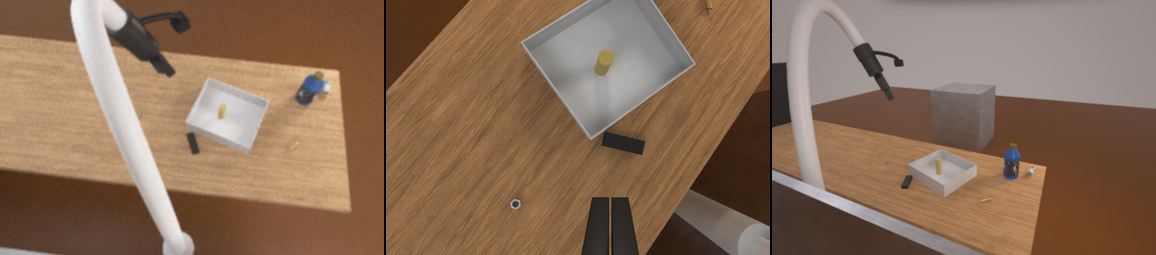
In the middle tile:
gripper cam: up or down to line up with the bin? up
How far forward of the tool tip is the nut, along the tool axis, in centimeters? 25.3
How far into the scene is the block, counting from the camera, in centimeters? 45.4
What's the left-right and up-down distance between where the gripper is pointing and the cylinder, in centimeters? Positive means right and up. -1.1, +3.2
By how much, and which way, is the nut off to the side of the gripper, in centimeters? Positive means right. -16.3
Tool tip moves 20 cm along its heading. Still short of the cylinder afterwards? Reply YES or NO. YES
